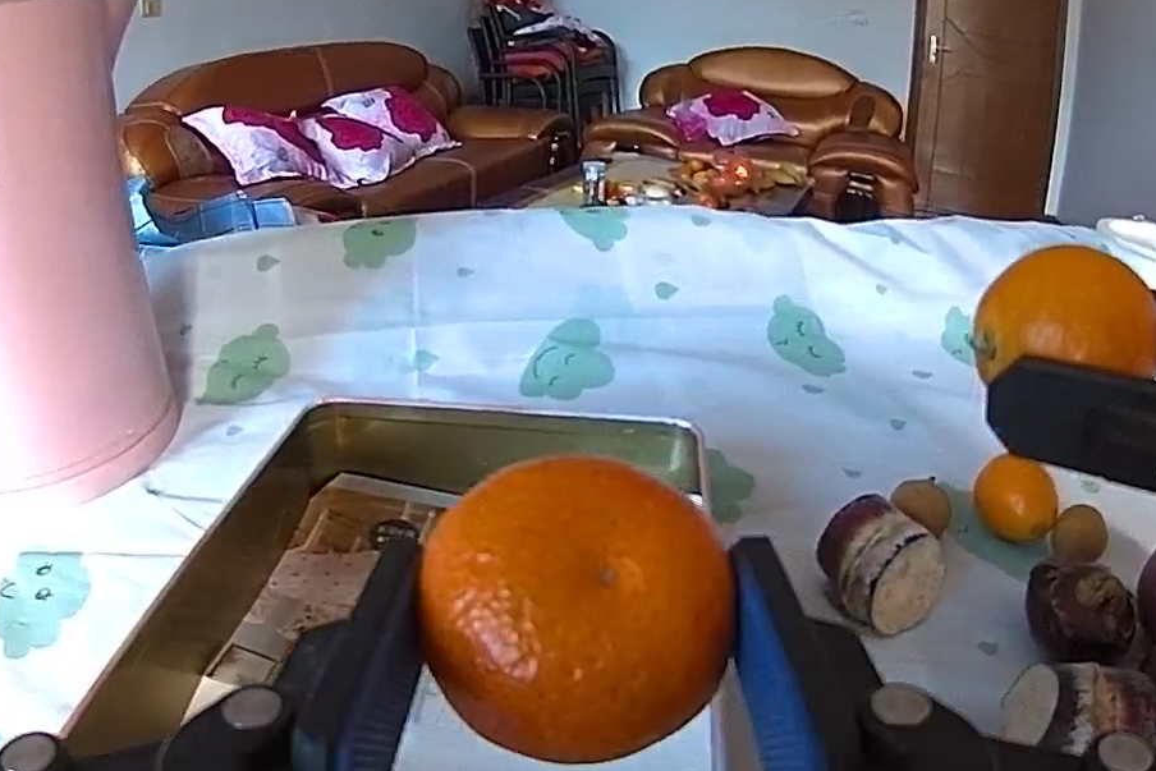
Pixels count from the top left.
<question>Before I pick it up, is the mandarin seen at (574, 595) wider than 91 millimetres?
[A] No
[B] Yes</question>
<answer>A</answer>
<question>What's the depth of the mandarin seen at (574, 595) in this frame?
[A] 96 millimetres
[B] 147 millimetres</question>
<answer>A</answer>
